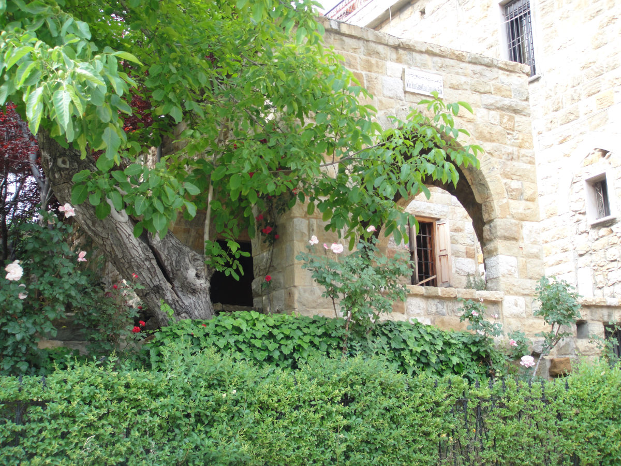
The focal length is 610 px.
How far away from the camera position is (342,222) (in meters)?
5.20

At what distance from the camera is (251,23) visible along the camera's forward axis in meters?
4.96

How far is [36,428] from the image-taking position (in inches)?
116

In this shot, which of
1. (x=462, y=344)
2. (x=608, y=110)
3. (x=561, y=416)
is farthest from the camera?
(x=608, y=110)

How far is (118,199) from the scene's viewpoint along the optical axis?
3.86 m

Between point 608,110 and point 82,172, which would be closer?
point 82,172

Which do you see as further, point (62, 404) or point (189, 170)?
point (189, 170)

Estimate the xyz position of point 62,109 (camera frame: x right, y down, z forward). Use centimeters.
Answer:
(-93, -46, 230)

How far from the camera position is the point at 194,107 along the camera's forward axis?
457cm

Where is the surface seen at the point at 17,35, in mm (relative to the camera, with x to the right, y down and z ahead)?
(-1351, -908, 2820)

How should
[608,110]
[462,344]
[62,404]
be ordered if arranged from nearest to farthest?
1. [62,404]
2. [462,344]
3. [608,110]

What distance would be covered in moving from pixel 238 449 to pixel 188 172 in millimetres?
3460

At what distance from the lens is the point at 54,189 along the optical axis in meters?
4.69

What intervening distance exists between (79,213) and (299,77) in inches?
79.3

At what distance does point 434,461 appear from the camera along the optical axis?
13.3 ft

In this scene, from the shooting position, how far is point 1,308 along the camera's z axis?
3855mm

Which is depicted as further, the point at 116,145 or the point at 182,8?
the point at 182,8

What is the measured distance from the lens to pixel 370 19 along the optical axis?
14.6 metres

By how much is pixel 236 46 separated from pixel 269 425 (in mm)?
3101

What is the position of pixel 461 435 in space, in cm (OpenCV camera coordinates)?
(102, 137, 414)

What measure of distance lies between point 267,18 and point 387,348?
2816mm

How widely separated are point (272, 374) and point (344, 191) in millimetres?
1830

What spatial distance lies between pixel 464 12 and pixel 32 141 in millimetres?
9419
